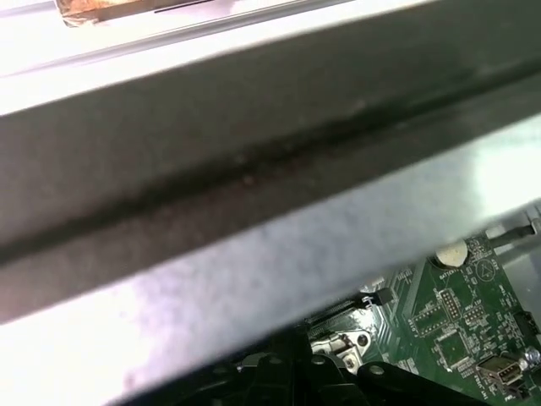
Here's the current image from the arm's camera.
Which object, the surface at [513, 342] or the surface at [247, 22], has more distance to the camera? Answer in a sentence. The surface at [247, 22] is further.
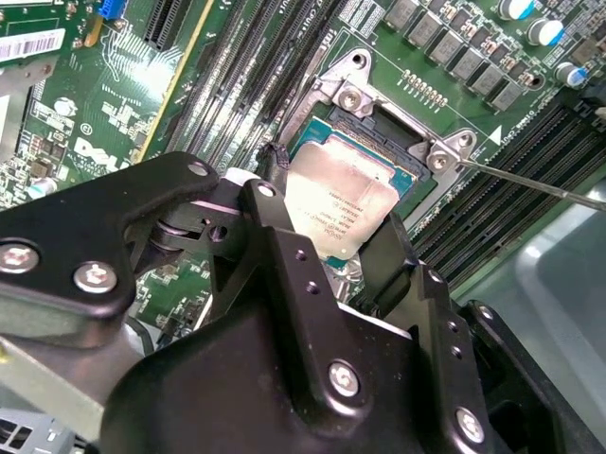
Which object, the surface at [48, 260] or the surface at [365, 120], has more distance to the camera? Answer in a sentence. The surface at [365, 120] is further.
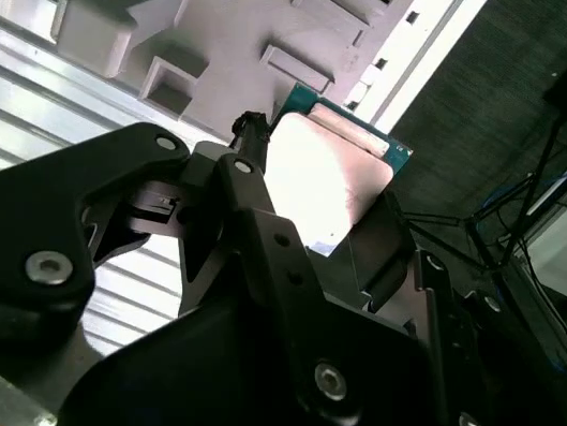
Which object, the surface at [467, 186] or the surface at [98, 233], has more distance to the camera? Answer in a sentence. The surface at [467, 186] is further.
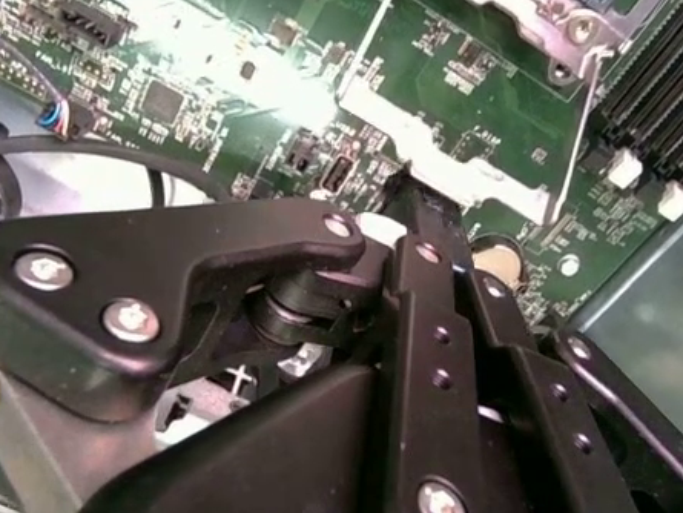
Which object, the surface at [389, 234] or the surface at [326, 63], has more distance to the camera? Answer in a sentence. The surface at [326, 63] is further.
